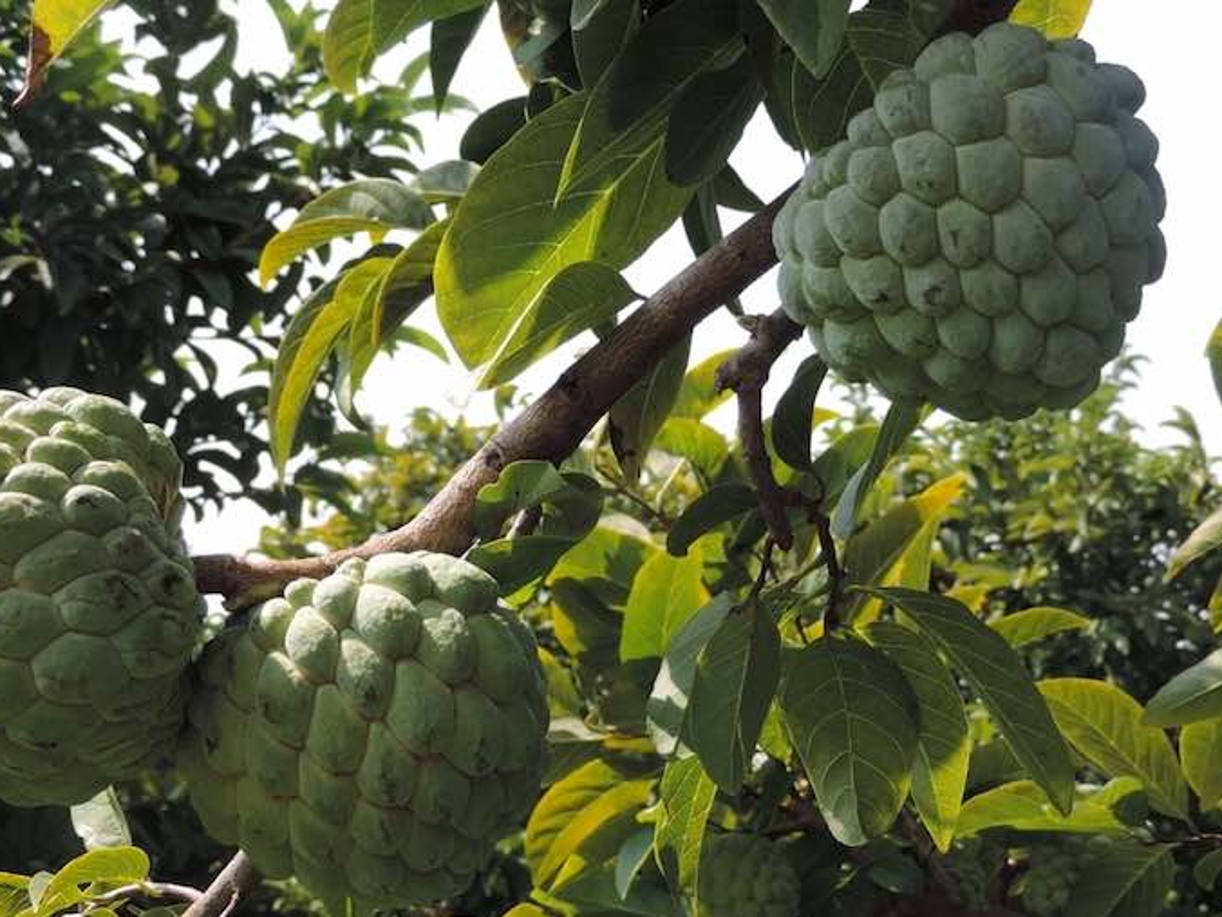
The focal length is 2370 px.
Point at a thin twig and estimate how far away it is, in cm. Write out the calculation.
Position in the image: (751, 413)
Opposite edges: (754, 321), (778, 547)
Size in the image = √((778 - 754)² + (547 - 321)²) = 227 px
True size ≈ 5.4 cm
Distance = focal length · true size / size in the image = 2370 · 5.4 / 227 = 56.4 cm
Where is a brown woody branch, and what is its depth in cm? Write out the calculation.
Position in the image: (534, 422)
Opposite edges: (234, 605), (785, 199)
Size in the image = √((785 - 234)² + (605 - 199)²) = 684 px
True size ≈ 15.7 cm
Distance = focal length · true size / size in the image = 2370 · 15.7 / 684 = 54.4 cm
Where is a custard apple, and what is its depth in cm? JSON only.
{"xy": [9, 595], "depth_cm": 49.2}
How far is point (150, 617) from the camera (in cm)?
50.0
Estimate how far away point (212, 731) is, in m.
0.512
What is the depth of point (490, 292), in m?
0.555
